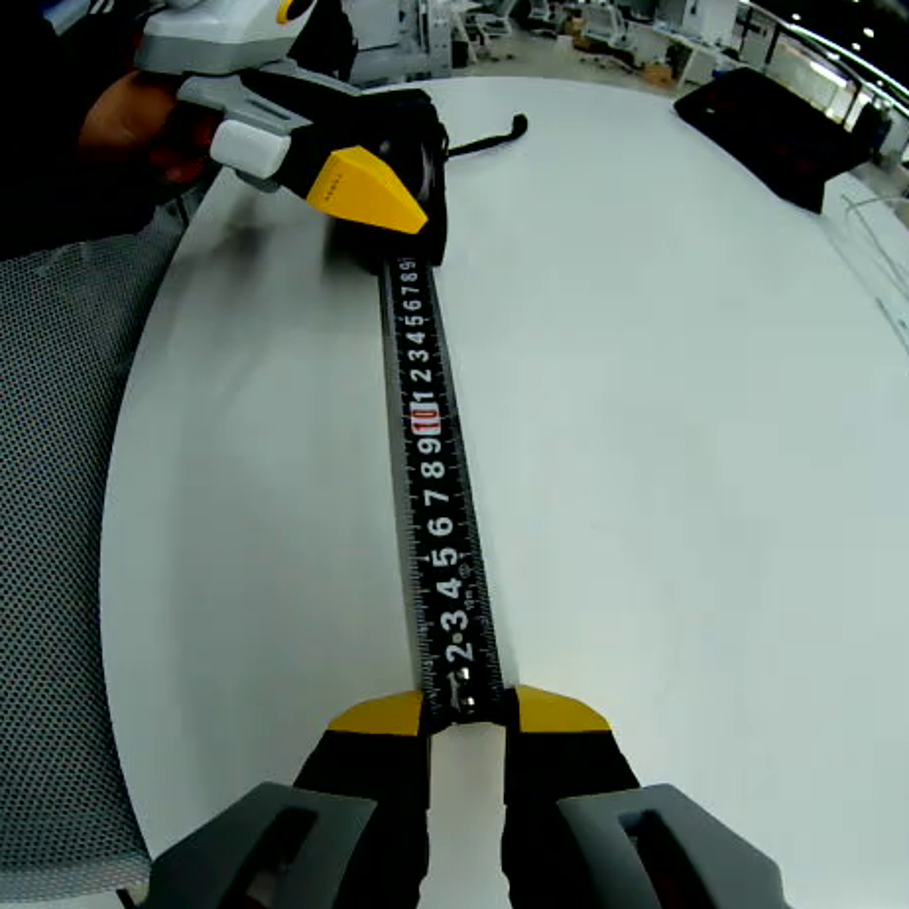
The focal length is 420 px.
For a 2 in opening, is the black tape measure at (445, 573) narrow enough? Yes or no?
Yes
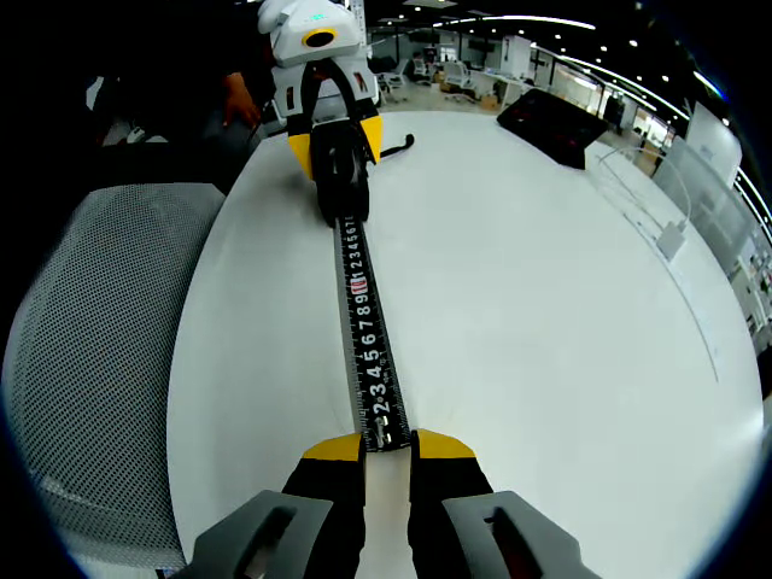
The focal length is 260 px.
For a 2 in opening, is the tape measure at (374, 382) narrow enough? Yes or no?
Yes
